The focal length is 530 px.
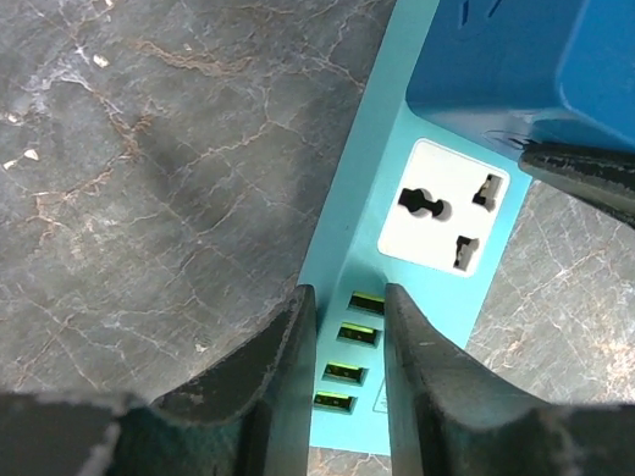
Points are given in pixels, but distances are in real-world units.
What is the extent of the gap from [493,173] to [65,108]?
118 mm

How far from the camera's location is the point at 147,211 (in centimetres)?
15.9

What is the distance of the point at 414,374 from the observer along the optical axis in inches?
3.34

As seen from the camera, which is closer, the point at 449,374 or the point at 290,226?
the point at 449,374

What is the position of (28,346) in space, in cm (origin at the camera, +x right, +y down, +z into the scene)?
(-8.4, 3.1, 16.0)

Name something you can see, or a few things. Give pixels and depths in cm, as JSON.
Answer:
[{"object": "free white outlet", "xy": [441, 206], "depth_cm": 14.3}]

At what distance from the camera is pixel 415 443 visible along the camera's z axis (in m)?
0.069

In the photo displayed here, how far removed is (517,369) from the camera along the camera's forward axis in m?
0.208

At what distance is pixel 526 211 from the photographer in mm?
192

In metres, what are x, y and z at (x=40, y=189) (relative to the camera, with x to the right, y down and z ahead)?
(-0.076, -0.013, 0.150)

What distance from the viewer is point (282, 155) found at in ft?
0.539

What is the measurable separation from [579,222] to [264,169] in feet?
0.408

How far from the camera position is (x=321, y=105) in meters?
0.164

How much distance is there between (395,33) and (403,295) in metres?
0.073

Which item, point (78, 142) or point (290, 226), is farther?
point (290, 226)

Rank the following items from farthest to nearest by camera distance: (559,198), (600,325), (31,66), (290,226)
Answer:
(600,325), (559,198), (290,226), (31,66)

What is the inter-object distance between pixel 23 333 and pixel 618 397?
9.21 inches

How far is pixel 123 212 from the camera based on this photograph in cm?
15.7
